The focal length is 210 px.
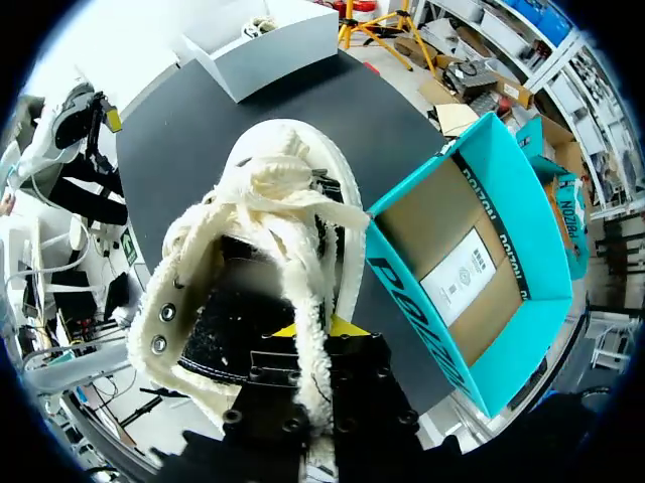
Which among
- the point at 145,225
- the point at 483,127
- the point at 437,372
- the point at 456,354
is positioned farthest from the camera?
the point at 145,225

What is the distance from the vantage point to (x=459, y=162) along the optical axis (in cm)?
33.9

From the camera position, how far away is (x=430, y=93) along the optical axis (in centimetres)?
117.8

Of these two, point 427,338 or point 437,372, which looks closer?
point 427,338

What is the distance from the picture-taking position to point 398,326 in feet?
1.071

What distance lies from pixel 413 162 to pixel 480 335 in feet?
1.240

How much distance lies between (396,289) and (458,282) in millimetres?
170

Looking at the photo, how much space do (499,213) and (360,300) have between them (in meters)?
0.320

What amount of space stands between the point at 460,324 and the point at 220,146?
1.933ft

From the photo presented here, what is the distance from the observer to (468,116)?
95.5 centimetres

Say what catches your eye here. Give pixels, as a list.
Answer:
- shoe (252, 253)

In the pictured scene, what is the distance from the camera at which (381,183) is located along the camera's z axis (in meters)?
0.352

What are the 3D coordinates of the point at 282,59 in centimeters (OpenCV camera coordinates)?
(-8.7, -39.0, 33.3)

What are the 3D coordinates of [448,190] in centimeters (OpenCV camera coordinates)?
(23.9, -9.2, 34.5)

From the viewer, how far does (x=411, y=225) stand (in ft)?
1.114

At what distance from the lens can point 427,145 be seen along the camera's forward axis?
35.9 cm

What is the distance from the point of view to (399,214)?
34.0 centimetres

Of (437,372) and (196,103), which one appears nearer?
(437,372)
